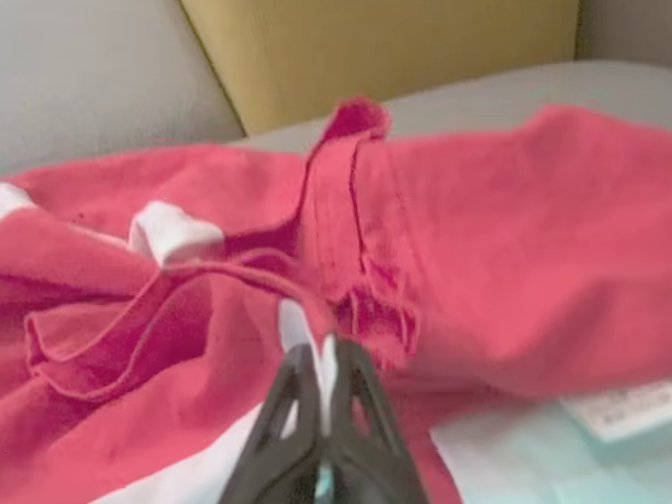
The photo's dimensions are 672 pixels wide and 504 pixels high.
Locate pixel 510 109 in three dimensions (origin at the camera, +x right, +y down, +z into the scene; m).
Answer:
(0.108, -0.088, 0.383)

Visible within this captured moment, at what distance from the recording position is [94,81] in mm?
629

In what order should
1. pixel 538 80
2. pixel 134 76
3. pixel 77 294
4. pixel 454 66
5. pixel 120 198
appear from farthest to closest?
pixel 134 76, pixel 454 66, pixel 538 80, pixel 120 198, pixel 77 294

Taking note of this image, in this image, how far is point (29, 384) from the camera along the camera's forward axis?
0.166 metres

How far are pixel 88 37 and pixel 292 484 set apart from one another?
80.4cm

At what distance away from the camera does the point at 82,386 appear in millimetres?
166

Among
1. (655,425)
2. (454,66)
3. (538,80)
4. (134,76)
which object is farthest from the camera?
(134,76)

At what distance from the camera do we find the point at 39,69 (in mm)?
673

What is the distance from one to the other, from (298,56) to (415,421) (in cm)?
39.7

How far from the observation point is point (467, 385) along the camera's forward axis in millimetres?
162

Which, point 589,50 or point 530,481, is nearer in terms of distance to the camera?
point 530,481

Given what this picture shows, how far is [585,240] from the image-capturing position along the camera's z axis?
192 millimetres

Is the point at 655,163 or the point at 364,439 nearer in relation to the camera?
the point at 364,439

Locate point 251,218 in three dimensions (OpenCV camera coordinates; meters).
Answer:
(-0.032, -0.012, 0.224)

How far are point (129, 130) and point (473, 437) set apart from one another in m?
0.487

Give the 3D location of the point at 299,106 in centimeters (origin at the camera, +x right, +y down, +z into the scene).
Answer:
(-3.1, -12.3, 52.3)

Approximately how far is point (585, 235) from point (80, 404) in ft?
0.535

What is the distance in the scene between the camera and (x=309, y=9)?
47.9 centimetres

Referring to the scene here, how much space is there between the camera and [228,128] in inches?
23.54

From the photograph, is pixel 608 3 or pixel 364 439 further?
pixel 608 3

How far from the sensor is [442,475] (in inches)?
5.91

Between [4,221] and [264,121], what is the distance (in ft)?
1.179
